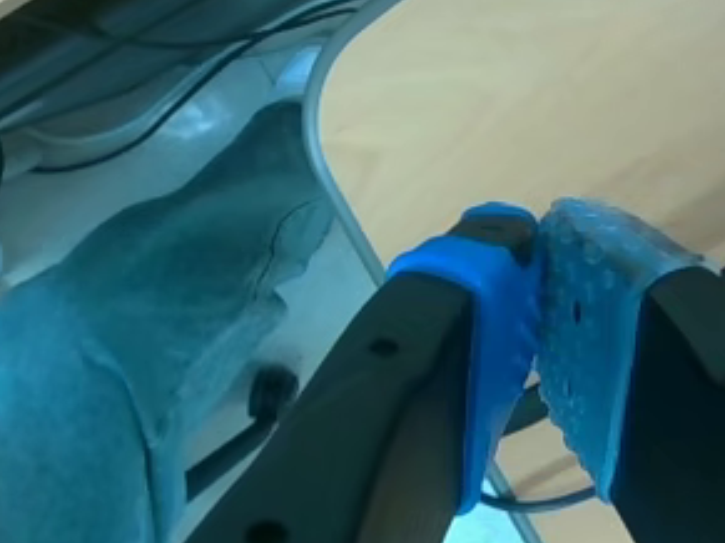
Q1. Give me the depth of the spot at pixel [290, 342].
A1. About 124.3 cm from the camera.

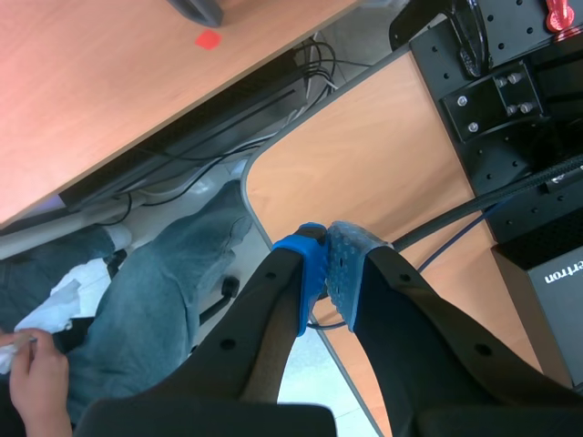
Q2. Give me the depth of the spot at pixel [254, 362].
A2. About 6.5 cm from the camera.

